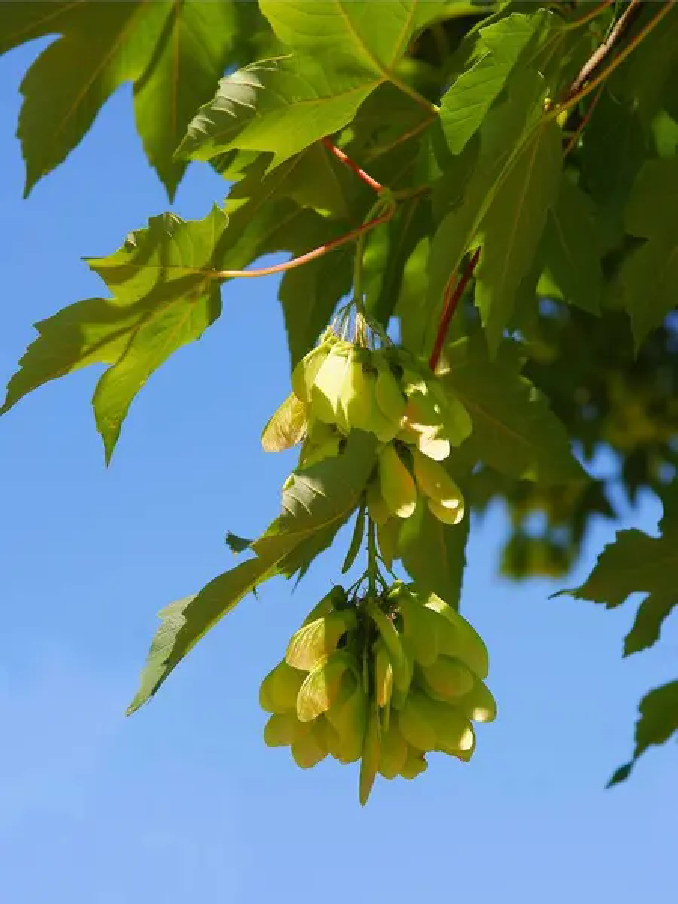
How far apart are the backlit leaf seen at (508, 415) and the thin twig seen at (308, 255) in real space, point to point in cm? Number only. 11.6
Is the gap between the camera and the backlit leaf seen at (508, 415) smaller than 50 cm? no
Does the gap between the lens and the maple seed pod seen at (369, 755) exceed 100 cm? no
